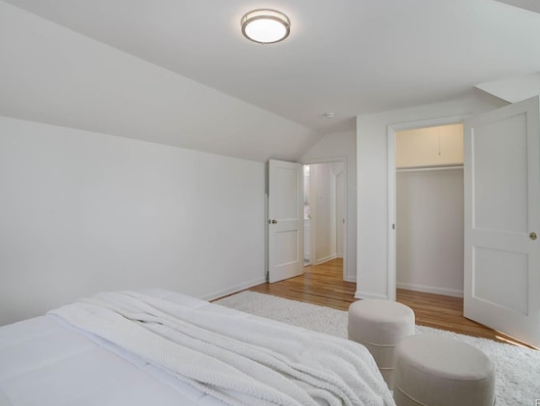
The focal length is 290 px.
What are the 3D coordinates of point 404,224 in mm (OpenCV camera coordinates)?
(1999, 316, 4140)

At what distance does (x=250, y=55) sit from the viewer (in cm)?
227

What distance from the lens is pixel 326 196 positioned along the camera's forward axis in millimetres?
6443

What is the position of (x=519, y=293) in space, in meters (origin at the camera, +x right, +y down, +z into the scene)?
(2.22, 0.81, 2.43)

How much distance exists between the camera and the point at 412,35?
195 centimetres

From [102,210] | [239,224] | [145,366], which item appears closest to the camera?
[145,366]

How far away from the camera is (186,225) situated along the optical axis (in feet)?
11.7

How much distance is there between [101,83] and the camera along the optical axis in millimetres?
2381

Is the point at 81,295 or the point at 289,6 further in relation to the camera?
the point at 81,295

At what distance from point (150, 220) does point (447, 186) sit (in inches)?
149

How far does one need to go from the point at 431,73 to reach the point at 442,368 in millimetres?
2386

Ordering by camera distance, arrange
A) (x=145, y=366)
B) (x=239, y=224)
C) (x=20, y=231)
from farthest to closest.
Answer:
(x=239, y=224)
(x=20, y=231)
(x=145, y=366)

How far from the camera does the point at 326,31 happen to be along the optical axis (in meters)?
1.92

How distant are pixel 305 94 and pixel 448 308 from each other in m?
2.96

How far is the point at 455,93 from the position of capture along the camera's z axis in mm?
2947

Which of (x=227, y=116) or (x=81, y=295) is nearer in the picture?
(x=81, y=295)

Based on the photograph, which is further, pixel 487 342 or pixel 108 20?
pixel 487 342

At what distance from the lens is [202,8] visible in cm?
173

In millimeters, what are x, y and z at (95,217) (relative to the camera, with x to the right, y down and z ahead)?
(-1585, 133, 2722)

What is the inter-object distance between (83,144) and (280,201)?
284 cm

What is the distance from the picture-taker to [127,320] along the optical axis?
4.68 ft

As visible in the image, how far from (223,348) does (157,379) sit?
0.79 ft

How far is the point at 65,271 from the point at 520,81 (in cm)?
439
